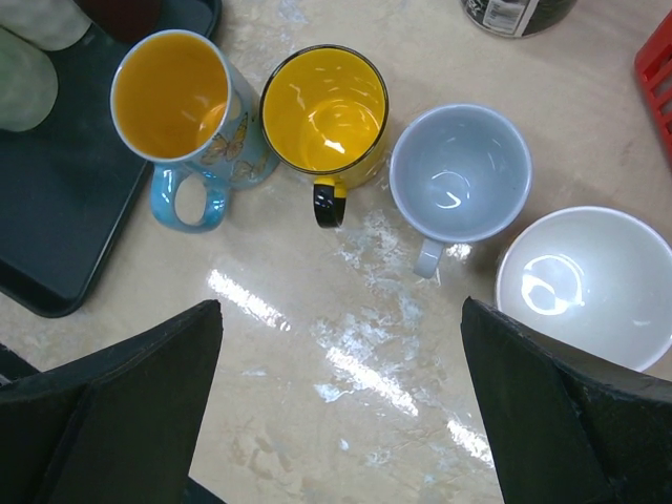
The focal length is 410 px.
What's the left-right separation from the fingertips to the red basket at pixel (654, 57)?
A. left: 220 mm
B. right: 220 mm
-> B.
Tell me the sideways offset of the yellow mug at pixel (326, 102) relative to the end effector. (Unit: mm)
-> Left: 14 mm
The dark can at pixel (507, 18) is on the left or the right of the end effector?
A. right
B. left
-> A.
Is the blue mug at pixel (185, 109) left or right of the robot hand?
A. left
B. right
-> A.
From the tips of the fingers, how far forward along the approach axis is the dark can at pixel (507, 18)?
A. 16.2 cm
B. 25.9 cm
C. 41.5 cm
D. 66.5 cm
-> B.
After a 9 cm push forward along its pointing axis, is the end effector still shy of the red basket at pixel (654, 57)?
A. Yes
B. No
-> A.
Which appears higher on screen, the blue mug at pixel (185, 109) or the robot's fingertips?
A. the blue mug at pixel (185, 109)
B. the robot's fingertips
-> A.
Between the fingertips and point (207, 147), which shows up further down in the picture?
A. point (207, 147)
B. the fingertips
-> B.
